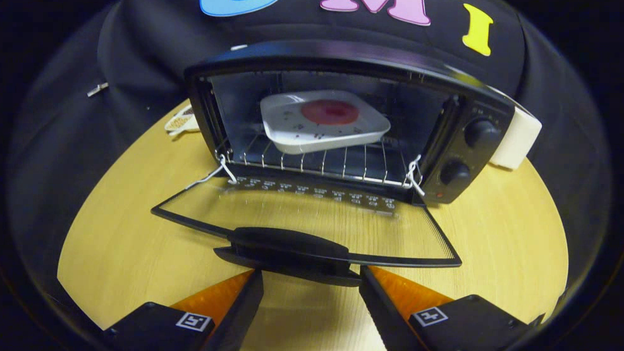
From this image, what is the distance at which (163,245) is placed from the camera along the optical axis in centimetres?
21.0

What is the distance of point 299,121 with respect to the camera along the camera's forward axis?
264 millimetres

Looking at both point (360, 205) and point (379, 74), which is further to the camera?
point (360, 205)

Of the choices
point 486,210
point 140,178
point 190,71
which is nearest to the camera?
point 190,71

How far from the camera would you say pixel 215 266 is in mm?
195

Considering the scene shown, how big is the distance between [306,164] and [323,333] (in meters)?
0.215

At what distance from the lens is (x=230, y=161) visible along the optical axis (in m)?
0.257

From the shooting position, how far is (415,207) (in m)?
0.260

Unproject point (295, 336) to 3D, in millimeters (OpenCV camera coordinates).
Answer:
(-16, 175, 138)

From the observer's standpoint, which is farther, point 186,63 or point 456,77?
point 186,63

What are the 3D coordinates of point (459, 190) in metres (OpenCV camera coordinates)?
(0.179, 0.018, 0.205)

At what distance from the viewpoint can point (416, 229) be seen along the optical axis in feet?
0.763

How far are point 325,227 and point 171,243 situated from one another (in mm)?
206

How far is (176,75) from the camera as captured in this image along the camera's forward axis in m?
0.566

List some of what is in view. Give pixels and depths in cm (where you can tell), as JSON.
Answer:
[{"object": "white square plate", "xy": [322, 121], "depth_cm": 26.6}, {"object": "black toaster oven", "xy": [458, 109], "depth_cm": 14.5}, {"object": "wire rack", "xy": [318, 163]}, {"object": "round wooden table", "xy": [508, 236]}, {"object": "white block", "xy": [518, 138]}]

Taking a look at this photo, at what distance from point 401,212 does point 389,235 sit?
4.5 centimetres

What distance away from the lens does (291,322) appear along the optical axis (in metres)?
0.151

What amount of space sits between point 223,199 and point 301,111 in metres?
0.181
